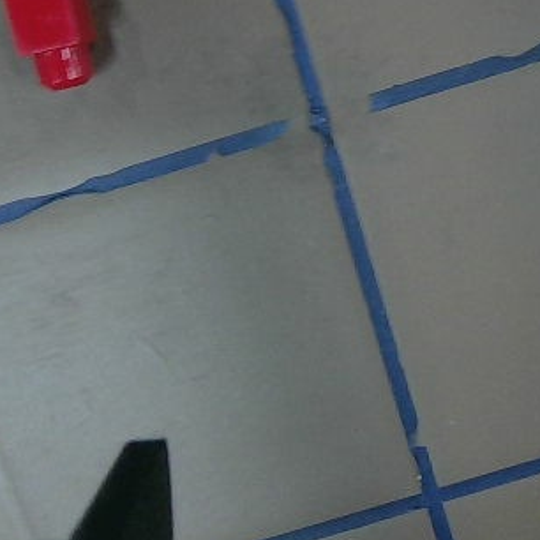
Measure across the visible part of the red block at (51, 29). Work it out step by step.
Actual size ≈ 4.0 cm
Opposite edges: (12, 40), (95, 19)
Size in pixels = √((95 − 12)² + (40 − 19)²) = 86 px
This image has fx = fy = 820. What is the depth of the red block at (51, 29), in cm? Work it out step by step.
Distance from the camera = focal length × actual size ÷ size in pixels = 820 × 4.0 ÷ 86 = 38.1 cm
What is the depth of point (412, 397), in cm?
47.7
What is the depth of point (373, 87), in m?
0.440
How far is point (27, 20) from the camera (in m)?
0.399
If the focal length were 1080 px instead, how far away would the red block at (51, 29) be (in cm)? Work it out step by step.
Distance from the camera = focal length × actual size ÷ size in pixels = 1080 × 4.0 ÷ 86 = 50.2 cm
